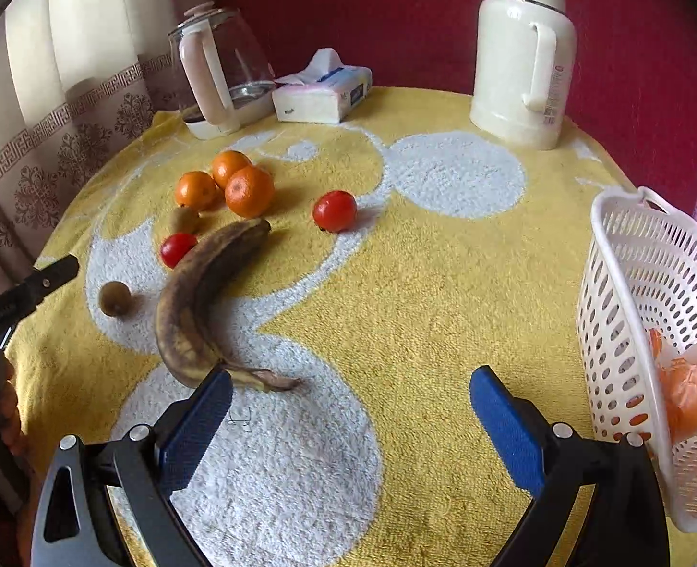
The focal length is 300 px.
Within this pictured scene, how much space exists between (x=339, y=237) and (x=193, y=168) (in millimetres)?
220

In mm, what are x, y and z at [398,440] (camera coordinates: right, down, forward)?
(22, 70, 116)

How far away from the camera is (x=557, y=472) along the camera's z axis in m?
0.048

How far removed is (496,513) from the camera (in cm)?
8.7

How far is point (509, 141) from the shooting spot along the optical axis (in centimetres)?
27.9

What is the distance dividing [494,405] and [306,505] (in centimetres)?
8.9

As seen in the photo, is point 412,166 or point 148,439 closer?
point 148,439

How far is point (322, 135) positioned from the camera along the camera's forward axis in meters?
0.297

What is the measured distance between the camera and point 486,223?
0.195 m

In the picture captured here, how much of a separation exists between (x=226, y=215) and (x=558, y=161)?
0.350 metres

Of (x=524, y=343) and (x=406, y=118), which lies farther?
(x=406, y=118)

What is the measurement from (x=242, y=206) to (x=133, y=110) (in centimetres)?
69.6

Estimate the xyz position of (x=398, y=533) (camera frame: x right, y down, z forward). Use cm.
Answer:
(2.1, 10.4, 8.9)

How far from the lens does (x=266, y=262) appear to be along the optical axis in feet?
0.627

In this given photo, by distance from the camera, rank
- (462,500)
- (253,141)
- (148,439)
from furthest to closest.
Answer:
(253,141) → (462,500) → (148,439)

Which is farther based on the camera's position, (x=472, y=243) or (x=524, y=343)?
(x=472, y=243)

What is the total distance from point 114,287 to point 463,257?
0.244 meters

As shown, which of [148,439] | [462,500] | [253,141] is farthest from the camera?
[253,141]

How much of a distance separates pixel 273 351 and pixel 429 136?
0.878 ft

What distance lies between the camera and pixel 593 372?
0.097 meters

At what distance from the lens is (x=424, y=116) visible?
32.5cm

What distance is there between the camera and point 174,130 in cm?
39.2

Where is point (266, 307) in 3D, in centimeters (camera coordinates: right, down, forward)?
(-4.8, 1.4, 16.9)
